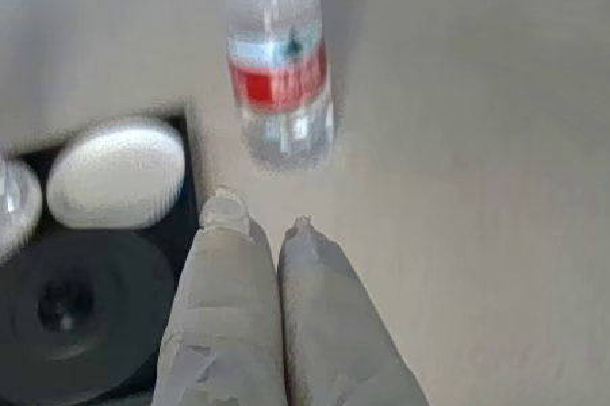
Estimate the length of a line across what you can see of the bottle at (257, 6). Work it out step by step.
Actual span ≈ 5.6 cm
Endpoints: (224, 10), (319, 0)
Span in the image = √((319 − 224)² + (10 − 0)²) = 96 px
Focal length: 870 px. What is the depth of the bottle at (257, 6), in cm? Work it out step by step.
Depth = focal length × actual span ÷ span in the image = 870 × 5.6 ÷ 96 = 50.8 cm
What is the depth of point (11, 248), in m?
0.600
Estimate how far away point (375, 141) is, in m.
0.591
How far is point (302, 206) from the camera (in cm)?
57.2
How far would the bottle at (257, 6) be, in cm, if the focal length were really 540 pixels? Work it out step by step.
Depth = focal length × actual span ÷ span in the image = 540 × 5.6 ÷ 96 = 31.5 cm
